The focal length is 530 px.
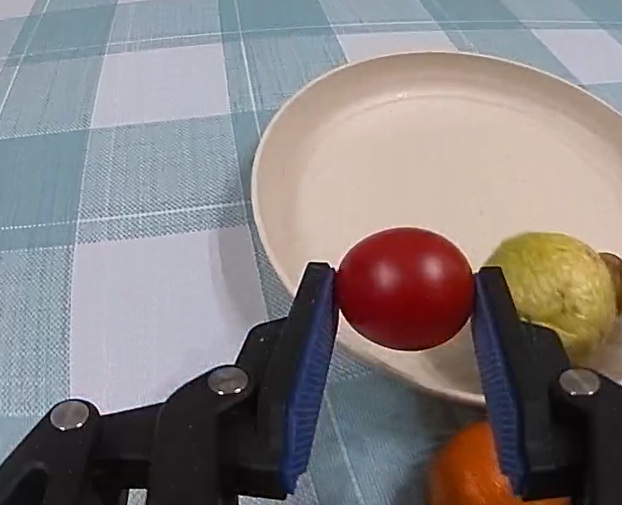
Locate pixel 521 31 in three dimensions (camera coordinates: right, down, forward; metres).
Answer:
(0.163, -0.170, 0.365)

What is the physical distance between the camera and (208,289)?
0.764 ft

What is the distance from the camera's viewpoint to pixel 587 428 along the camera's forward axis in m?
0.070

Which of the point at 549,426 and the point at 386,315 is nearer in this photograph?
the point at 549,426

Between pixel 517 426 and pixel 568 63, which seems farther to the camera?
pixel 568 63

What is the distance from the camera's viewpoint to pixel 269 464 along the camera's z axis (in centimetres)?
7.6

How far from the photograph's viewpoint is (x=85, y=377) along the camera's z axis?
8.08 inches

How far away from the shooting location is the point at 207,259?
24.2cm

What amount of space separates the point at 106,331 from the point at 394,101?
0.196 m

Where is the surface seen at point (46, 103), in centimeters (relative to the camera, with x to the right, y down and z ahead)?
(-17.8, -8.7, 31.0)

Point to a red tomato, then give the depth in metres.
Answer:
(406, 288), 0.117 metres

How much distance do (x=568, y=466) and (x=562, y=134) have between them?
262 millimetres

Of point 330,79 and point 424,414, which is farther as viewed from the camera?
point 330,79

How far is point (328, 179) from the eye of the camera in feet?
0.859

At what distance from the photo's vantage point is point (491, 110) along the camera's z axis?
0.956 feet

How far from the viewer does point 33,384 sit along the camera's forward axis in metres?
0.201

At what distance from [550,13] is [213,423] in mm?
443

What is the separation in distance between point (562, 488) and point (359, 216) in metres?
0.188
